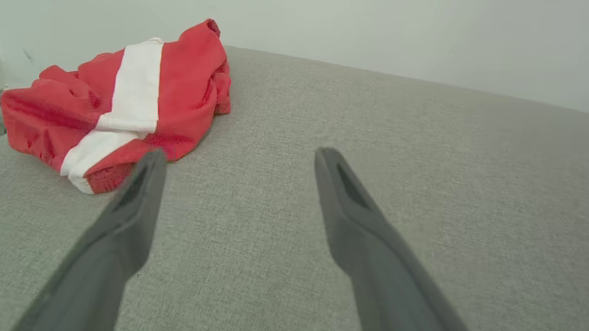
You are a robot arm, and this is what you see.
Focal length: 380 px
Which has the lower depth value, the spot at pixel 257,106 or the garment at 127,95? garment at 127,95
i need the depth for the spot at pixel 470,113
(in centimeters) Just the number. 40.3
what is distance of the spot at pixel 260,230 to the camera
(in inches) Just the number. 9.5
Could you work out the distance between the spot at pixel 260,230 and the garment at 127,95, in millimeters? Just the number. 164
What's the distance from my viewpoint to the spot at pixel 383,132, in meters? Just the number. 0.344
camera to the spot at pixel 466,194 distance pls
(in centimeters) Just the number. 28.9
